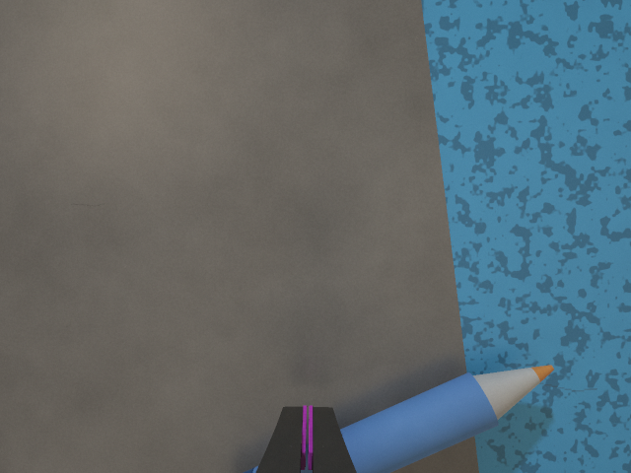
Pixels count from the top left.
What's the distance from my viewpoint to the marker at pixel column 435, row 419 in cm? Format: JSON
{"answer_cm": 13.2}
How far does the surface at column 395, row 305 lie from the point of view of this shot in cm? Format: JSON
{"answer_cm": 14.8}
please estimate depth for the surface at column 307, row 342
(Unit: cm) Format: JSON
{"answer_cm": 15.0}
What's the camera's distance to the surface at column 402, row 75 in cm? Format: JSON
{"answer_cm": 14.4}
I'd like the distance from the camera to the surface at column 438, row 243. (Unit: cm) Format: JSON
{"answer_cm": 14.7}
Depth of the surface at column 20, row 136 from the viewer in cm? Format: JSON
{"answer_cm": 14.7}
Estimate the camera's range to the surface at column 112, row 465. (Unit: cm) Format: JSON
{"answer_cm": 15.3}
What distance is there between the surface at column 385, row 0 and the marker at pixel column 435, row 419 in cm? Format: JSON
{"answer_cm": 14.9}
